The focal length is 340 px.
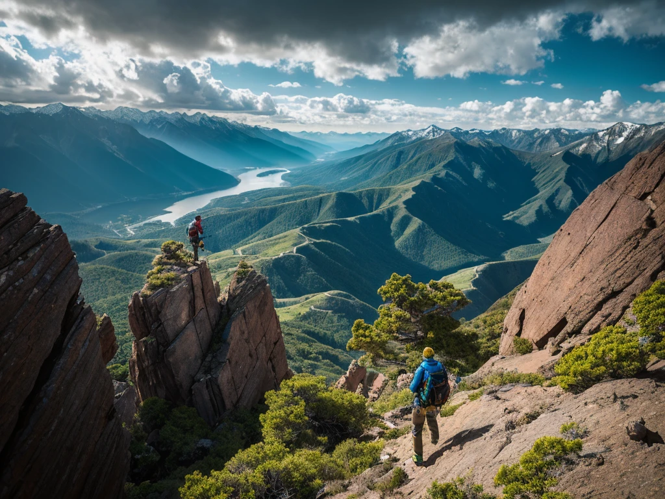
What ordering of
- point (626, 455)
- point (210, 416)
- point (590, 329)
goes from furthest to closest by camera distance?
point (210, 416) > point (590, 329) > point (626, 455)

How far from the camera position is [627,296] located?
17.7 meters

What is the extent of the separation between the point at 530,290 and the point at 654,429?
18201 mm

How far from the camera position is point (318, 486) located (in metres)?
16.1

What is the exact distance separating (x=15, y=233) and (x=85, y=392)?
29.2 feet

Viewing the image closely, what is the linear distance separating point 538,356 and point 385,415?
37.0ft

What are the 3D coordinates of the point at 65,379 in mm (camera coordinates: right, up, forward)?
(-13327, -6461, 17000)

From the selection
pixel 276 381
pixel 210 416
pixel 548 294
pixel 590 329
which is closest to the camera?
pixel 590 329

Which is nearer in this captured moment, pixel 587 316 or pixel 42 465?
pixel 42 465

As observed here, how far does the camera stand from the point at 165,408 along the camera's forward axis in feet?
99.6

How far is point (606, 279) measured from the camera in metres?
19.1

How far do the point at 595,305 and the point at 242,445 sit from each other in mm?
25113

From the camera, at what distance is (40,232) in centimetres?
1783

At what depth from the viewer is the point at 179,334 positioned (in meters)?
31.5

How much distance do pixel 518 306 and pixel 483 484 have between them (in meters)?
20.3

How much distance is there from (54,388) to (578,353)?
78.2ft

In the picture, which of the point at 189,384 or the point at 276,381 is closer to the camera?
the point at 189,384

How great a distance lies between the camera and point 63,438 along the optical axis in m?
16.5

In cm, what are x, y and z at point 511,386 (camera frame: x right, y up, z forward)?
(907, -693, 1728)

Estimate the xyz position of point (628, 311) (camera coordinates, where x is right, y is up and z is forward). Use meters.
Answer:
(14.93, -3.13, 17.20)

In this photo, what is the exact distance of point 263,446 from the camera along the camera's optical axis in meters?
20.3

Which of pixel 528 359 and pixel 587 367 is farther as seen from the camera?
pixel 528 359

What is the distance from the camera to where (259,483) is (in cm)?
1578
